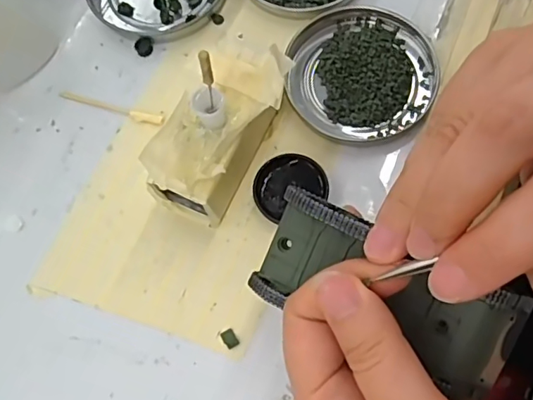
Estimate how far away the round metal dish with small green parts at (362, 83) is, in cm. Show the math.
Opposite edges: (286, 78), (439, 78)
Actual span ~ 8.1 cm
Span in the image = 439 - 286 = 153 px
Focal length ~ 520 px
Distance from the camera = focal length * actual span / span in the image = 520 * 8.1 / 153 = 27.5 cm
